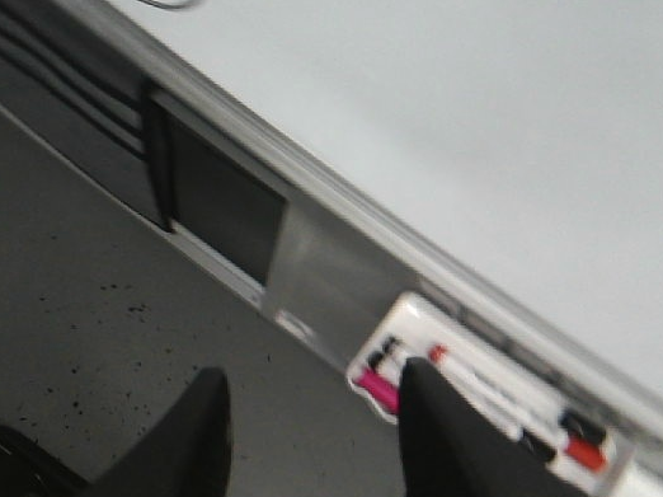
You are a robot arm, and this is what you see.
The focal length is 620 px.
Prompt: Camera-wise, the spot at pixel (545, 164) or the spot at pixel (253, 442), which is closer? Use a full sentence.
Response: Out of the spot at pixel (545, 164) and the spot at pixel (253, 442), closest to the camera is the spot at pixel (545, 164).

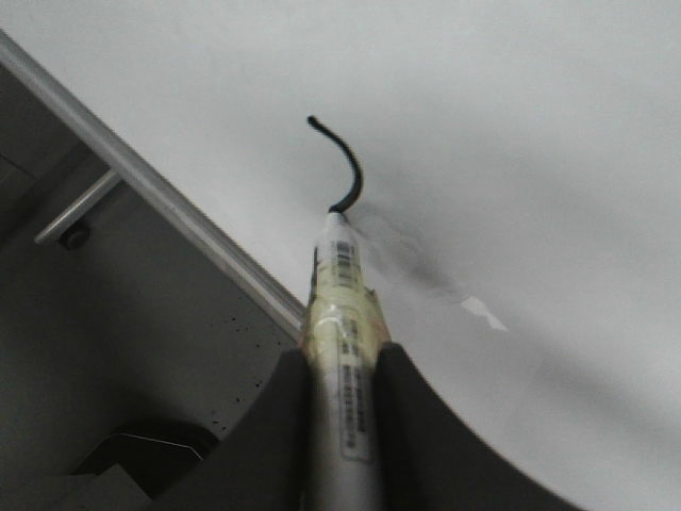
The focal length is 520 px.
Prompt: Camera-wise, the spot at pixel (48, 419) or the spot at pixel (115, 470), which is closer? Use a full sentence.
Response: Out of the spot at pixel (48, 419) and the spot at pixel (115, 470), closest to the camera is the spot at pixel (115, 470).

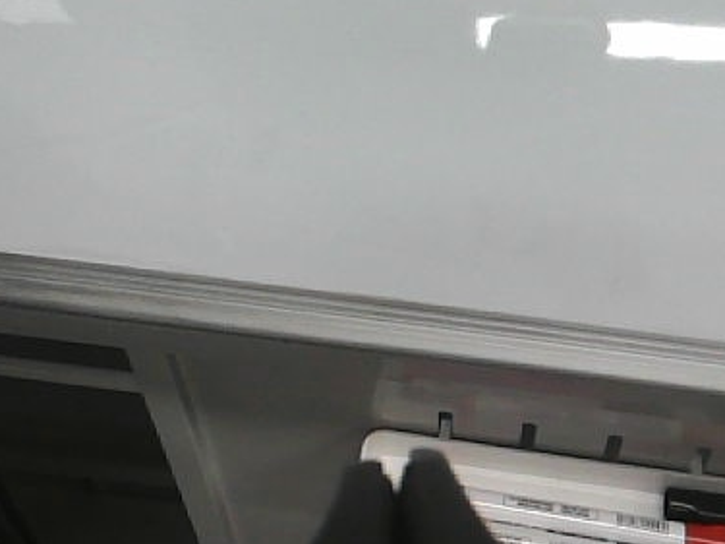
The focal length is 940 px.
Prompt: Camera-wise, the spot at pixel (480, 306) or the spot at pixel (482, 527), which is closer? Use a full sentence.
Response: Out of the spot at pixel (480, 306) and the spot at pixel (482, 527), closest to the camera is the spot at pixel (482, 527).

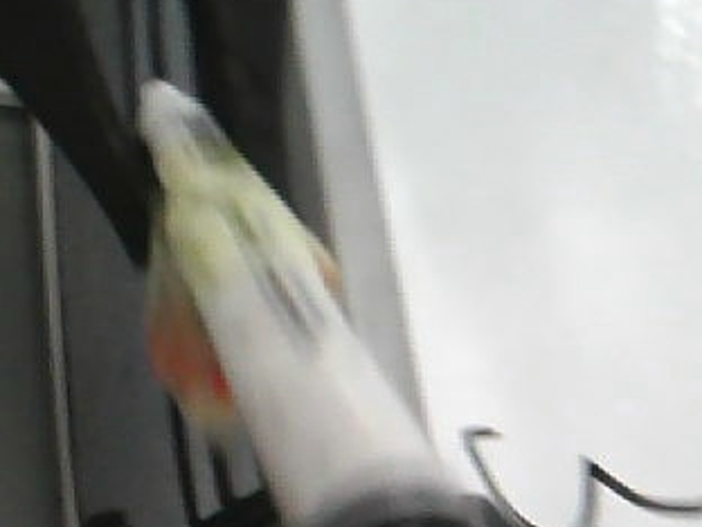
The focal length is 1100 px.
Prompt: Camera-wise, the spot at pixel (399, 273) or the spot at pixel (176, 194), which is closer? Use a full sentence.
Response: Out of the spot at pixel (399, 273) and the spot at pixel (176, 194), closest to the camera is the spot at pixel (176, 194).

